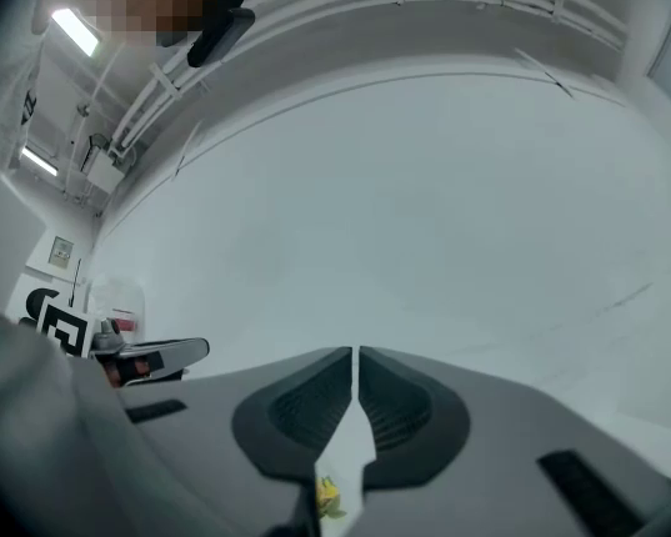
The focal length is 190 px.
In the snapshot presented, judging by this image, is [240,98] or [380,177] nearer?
[380,177]

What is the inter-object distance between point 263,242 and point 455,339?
42.9 centimetres

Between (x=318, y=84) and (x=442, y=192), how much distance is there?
0.753 metres

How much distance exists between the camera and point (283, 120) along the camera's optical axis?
569mm

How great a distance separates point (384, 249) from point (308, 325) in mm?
196

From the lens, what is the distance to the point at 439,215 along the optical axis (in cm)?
31.4

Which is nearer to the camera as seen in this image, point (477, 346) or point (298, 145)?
point (477, 346)

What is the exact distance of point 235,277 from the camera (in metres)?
0.425

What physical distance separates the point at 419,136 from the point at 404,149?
0.203 ft

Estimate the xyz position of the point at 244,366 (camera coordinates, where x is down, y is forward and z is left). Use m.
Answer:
(0.204, 0.359, 0.192)

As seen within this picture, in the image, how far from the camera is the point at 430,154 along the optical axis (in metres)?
0.354

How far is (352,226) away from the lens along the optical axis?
14.32 inches

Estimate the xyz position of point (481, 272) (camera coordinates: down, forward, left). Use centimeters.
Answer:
(1.1, 26.5, -24.5)

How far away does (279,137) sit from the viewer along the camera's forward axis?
0.537 metres

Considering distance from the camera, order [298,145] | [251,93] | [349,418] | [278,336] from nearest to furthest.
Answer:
[349,418] → [278,336] → [298,145] → [251,93]

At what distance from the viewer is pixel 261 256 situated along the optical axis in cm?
41.5

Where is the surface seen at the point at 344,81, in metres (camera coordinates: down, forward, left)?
(-0.736, 0.551, -0.016)

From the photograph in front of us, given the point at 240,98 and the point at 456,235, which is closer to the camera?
the point at 456,235

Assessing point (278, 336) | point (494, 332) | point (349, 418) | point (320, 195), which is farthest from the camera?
point (320, 195)

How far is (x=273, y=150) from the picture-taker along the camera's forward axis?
524 millimetres

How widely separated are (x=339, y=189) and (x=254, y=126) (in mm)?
564

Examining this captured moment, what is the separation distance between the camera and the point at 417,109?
0.404 meters

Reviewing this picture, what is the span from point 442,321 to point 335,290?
190mm
